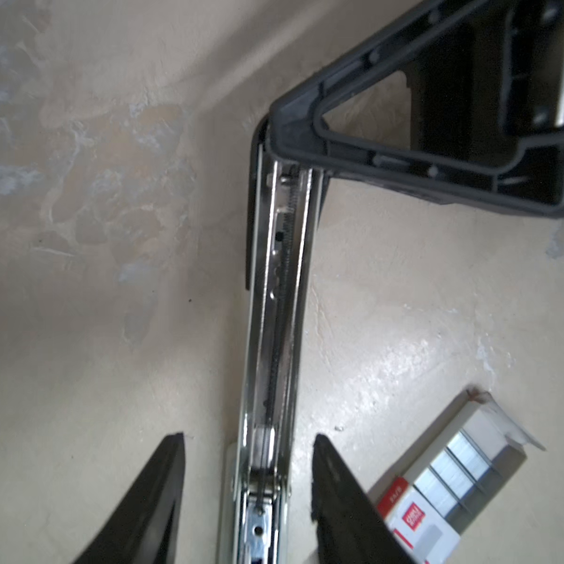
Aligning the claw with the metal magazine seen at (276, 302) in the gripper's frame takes 0.014m to the right and 0.019m up.
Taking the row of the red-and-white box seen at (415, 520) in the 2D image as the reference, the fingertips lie above it.
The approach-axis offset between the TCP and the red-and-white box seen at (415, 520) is 0.029m.
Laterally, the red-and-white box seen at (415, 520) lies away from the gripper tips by 0.089m to the right.
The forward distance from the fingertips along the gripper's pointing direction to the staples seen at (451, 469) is 0.043m.
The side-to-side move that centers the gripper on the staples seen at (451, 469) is 0.111m to the right.
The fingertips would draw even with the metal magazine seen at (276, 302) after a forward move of 0.050m.
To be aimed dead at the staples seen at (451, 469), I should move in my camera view down.
